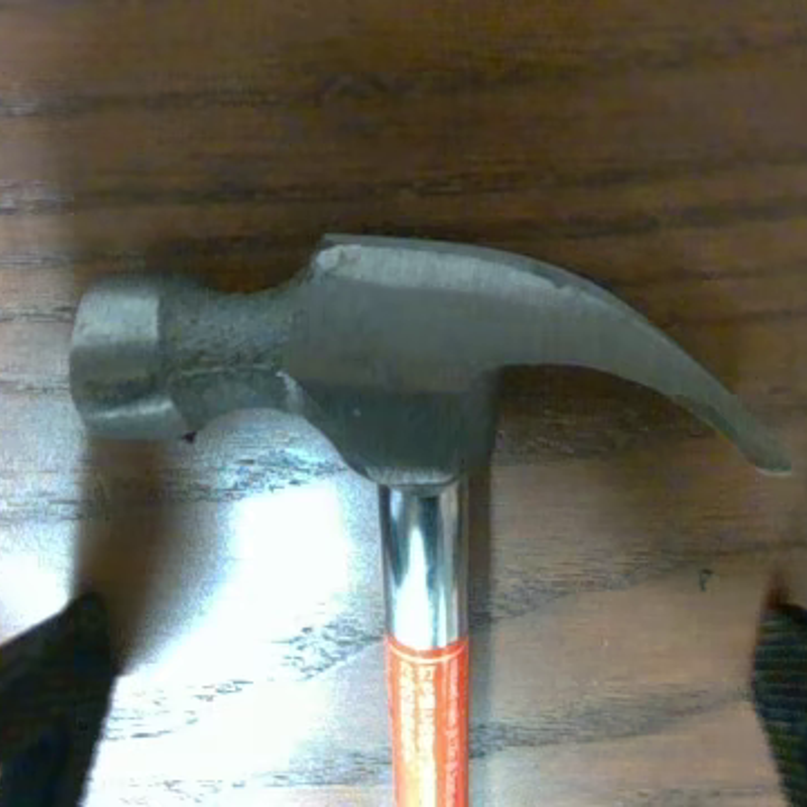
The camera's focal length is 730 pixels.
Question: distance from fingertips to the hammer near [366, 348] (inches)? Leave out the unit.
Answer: 2.0

